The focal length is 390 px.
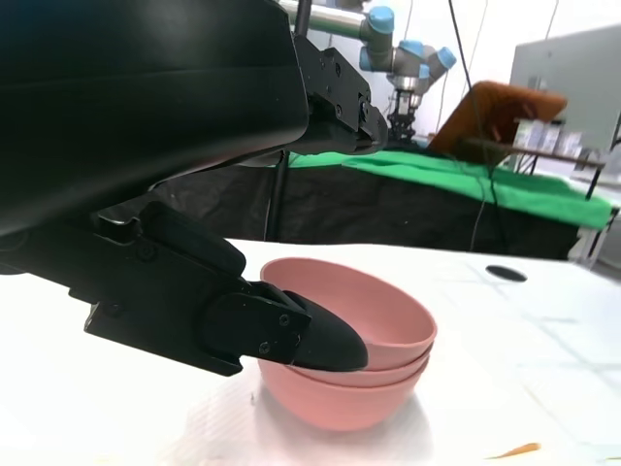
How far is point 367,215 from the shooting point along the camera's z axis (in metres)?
0.87

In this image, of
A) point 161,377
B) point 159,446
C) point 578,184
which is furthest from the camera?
point 578,184

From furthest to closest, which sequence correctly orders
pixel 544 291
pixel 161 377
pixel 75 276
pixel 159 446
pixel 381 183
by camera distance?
pixel 381 183 > pixel 544 291 > pixel 161 377 > pixel 159 446 > pixel 75 276

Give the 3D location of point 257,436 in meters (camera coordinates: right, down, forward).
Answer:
(-0.036, 0.125, 0.236)

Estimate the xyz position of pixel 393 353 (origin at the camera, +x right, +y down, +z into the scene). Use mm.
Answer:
(42, 65, 206)

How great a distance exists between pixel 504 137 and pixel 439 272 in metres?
0.62

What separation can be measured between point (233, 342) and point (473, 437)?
23.0cm

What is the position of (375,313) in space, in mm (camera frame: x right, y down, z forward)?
(48, 64, 307)

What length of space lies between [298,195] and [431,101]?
4.264ft

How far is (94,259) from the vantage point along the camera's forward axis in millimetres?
83

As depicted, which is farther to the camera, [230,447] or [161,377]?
[161,377]

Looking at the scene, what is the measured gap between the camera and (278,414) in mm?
256

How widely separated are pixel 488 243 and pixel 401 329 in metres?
0.70

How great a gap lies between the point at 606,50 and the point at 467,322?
1.22 metres

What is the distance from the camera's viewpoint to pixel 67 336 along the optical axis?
0.976 feet

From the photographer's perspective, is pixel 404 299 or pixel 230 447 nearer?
pixel 230 447

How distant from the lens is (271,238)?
0.84 meters

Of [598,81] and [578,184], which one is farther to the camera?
[598,81]

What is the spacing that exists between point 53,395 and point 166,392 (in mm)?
67

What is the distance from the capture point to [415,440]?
0.825 ft

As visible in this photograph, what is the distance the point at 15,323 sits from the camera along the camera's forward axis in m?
0.30

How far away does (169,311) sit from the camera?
0.10 metres

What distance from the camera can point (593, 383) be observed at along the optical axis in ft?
1.13
